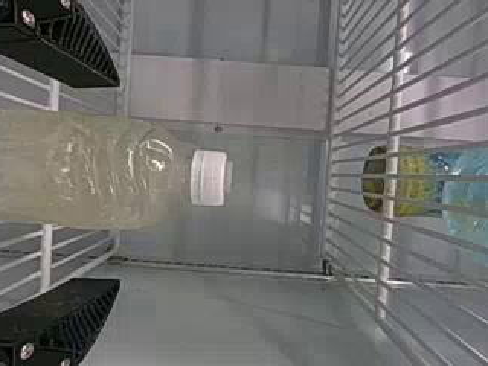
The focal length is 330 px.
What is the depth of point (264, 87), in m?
0.44
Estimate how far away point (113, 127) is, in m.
0.17
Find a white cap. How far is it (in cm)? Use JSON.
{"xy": [209, 171], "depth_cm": 17.3}
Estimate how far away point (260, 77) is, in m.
0.44
